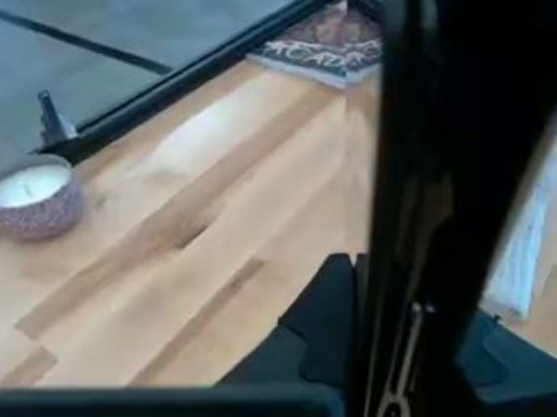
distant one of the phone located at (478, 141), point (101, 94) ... Point (101, 94).
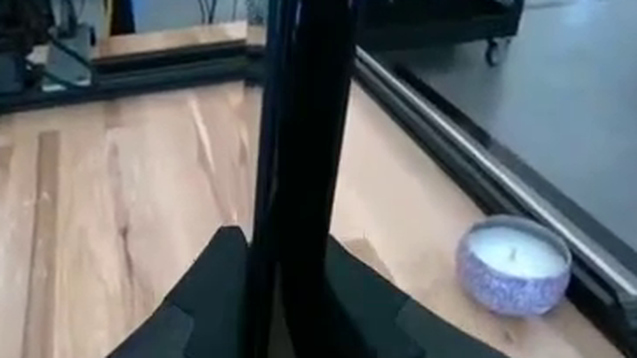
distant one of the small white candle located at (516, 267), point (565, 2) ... Point (565, 2).
